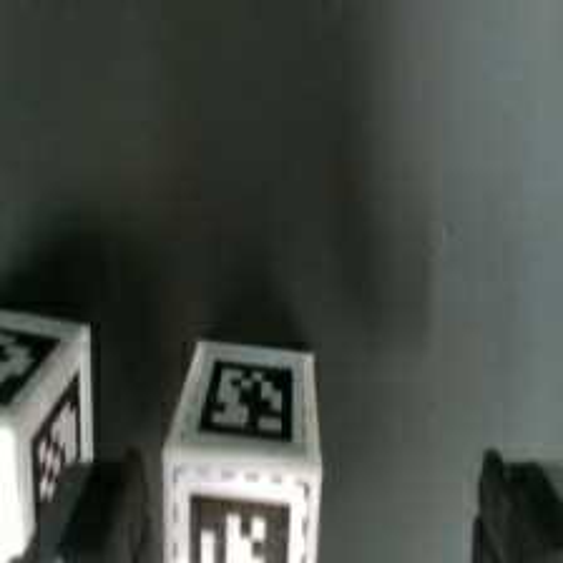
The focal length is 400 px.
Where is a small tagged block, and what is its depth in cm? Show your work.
Position in the image: (242, 456)
Opposite edges: (164, 452), (320, 452)
Span in pixels = 320 - 164 = 156 px
True span ≈ 3.1 cm
Depth = focal length × true span / span in pixels = 400 × 3.1 / 156 = 7.9 cm
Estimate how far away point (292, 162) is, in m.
0.099
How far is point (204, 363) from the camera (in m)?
0.099
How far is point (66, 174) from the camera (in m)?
0.099
